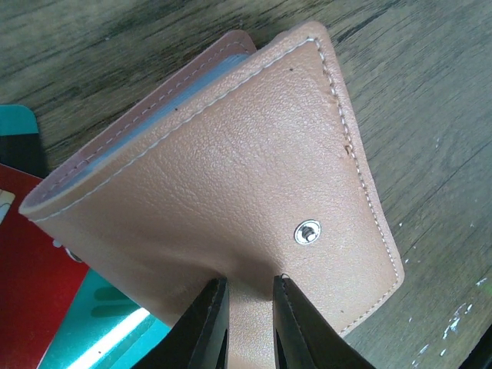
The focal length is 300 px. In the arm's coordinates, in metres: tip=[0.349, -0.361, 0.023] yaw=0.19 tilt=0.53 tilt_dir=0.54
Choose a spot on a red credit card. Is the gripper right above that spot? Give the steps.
Red credit card: at (40, 278)
Spot straight below the gripper: (251, 296)
Error right in the image: about -0.055 m
Error up in the image: about 0.015 m
Image right, in the arm's axes = (cos(yaw), sin(yaw)) = (cos(0.19), sin(0.19)) = (0.982, 0.189)
Image up, in the arm's axes = (-sin(yaw), cos(yaw)) = (-0.189, 0.982)
Move = error right * image right + error up * image up = -0.055 * (0.982, 0.189) + 0.015 * (-0.189, 0.982) = (-0.057, 0.004) m
Target = tip + move = (0.349, -0.361) + (-0.057, 0.004) = (0.292, -0.357) m
Length of the move = sqrt((-0.057)^2 + 0.004^2) = 0.057 m
Lined up (within 0.02 m)? 0.057 >= 0.02, so no
